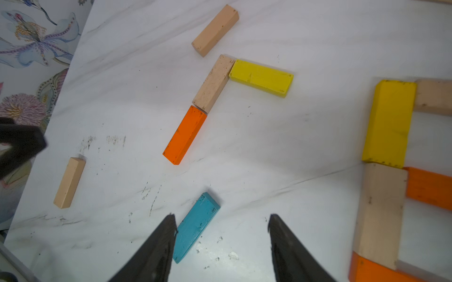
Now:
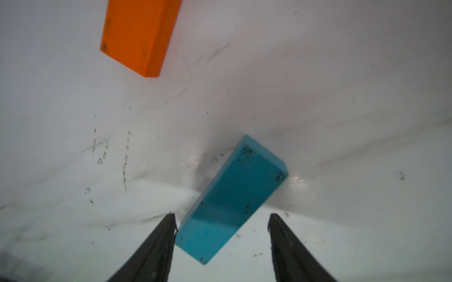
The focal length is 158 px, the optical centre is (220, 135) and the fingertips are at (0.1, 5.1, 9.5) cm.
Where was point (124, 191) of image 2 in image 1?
[148, 216]
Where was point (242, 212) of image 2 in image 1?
[198, 227]
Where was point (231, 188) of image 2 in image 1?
[194, 213]
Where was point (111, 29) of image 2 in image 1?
[168, 146]
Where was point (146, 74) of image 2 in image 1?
[174, 163]
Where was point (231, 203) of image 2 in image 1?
[193, 220]
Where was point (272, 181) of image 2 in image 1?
[211, 211]
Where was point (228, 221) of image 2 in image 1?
[192, 231]
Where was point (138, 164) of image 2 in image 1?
[160, 201]
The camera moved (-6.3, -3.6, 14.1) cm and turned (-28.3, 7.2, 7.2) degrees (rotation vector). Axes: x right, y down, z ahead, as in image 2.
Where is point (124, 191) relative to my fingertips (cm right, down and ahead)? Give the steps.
Same point in image 1: (148, 216)
Lens distortion: small, but non-square pixels can throw off triangulation
Depth by eye ~ 12.6 cm
Right of the camera ~ -7.7 cm
Down from the camera ~ 4.2 cm
Offset = (right, down, depth) - fingertips = (-7.7, 4.2, 12.6) - (0.1, 5.1, 9.5) = (-7.8, -0.9, 3.1) cm
Between the fingers? no
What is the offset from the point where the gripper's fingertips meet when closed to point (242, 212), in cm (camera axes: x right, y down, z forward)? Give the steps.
Same point in image 1: (198, 227)
Lens distortion: small, but non-square pixels can throw off triangulation
Depth by eye ~ 9.4 cm
Right of the camera ~ 1.3 cm
Down from the camera ~ 4.3 cm
Offset = (right, down, depth) - fingertips = (1.3, 4.3, 9.4) - (0.1, 5.1, 9.5) = (1.2, -0.8, -0.1) cm
Between the fingers? yes
